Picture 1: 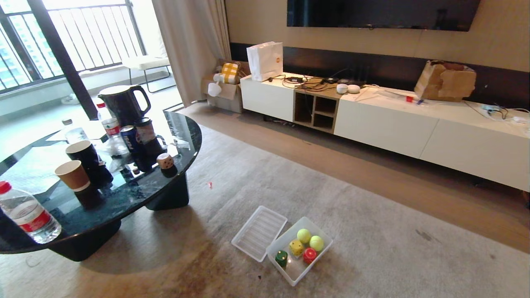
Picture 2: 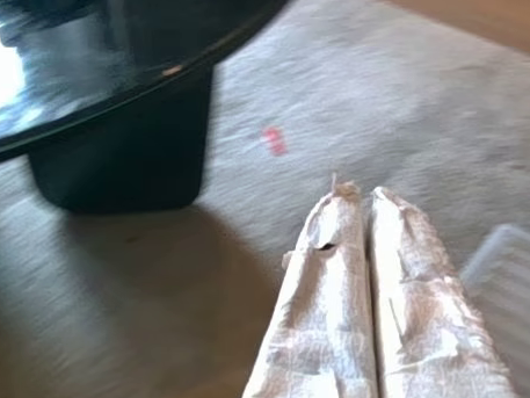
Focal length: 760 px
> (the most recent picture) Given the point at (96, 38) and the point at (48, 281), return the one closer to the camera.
The point at (96, 38).
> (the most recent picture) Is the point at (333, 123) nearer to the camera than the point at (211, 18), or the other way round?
The point at (211, 18).
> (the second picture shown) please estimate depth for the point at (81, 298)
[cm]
99.3 centimetres.
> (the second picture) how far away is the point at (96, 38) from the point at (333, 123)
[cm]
70.5 centimetres.
